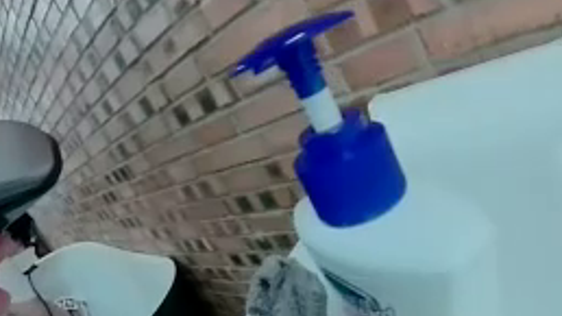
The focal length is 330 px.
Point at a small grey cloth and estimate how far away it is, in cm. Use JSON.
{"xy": [286, 290], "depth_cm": 10.8}
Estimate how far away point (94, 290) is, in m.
1.21
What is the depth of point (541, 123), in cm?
28.3
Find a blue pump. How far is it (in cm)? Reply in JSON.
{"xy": [347, 171], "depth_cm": 8.5}
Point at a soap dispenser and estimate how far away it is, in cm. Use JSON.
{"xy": [401, 247], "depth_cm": 7.8}
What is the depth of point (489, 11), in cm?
32.9
